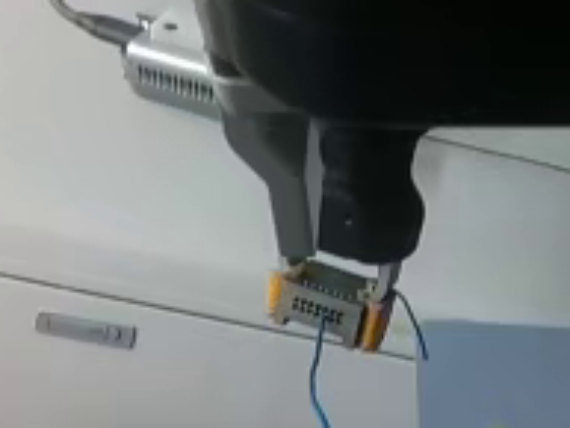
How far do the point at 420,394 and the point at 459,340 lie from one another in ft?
0.41

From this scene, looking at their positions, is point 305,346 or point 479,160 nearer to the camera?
point 305,346

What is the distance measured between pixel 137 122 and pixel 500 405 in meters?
0.70

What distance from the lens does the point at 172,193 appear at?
1.36 metres

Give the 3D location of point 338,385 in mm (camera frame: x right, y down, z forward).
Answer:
(66, 212, 1112)

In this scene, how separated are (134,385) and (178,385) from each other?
0.174ft

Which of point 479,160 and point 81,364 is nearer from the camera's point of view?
point 81,364

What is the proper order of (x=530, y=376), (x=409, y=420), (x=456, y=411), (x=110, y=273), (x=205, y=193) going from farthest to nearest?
(x=205, y=193) → (x=110, y=273) → (x=409, y=420) → (x=530, y=376) → (x=456, y=411)

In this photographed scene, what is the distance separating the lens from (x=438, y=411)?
934 millimetres

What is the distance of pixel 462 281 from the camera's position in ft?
4.12

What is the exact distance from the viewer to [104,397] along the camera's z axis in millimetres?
1135

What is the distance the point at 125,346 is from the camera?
44.43 inches

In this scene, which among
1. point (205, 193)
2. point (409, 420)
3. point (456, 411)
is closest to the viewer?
point (456, 411)

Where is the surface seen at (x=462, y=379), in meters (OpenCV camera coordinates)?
(0.197, 0.186, 0.989)

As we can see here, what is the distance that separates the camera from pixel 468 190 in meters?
1.25

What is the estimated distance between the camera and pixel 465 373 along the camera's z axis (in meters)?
1.00

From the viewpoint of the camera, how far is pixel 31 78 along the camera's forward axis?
1.37m

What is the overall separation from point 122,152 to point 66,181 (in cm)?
9.2

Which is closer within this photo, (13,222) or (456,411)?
(456,411)

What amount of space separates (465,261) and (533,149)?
18.8 centimetres

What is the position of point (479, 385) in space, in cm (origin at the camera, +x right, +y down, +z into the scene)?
(21.6, 19.1, 98.1)

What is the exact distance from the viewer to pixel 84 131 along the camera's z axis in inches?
53.69
